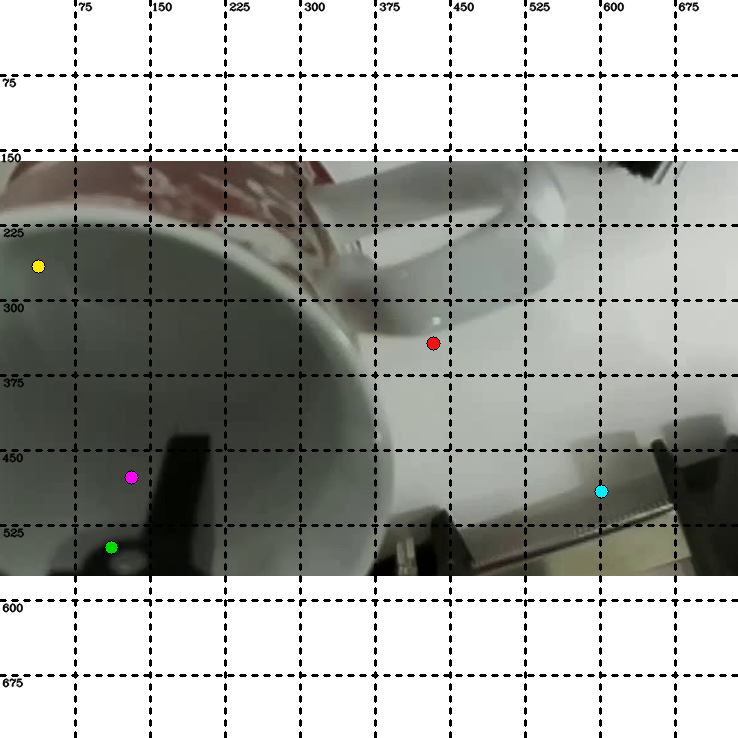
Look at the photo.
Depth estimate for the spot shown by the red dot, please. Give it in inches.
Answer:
9.4
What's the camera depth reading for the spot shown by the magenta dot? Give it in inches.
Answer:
8.3
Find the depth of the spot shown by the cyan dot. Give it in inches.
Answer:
10.3
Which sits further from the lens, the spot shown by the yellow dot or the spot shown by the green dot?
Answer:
spot shown by the yellow dot
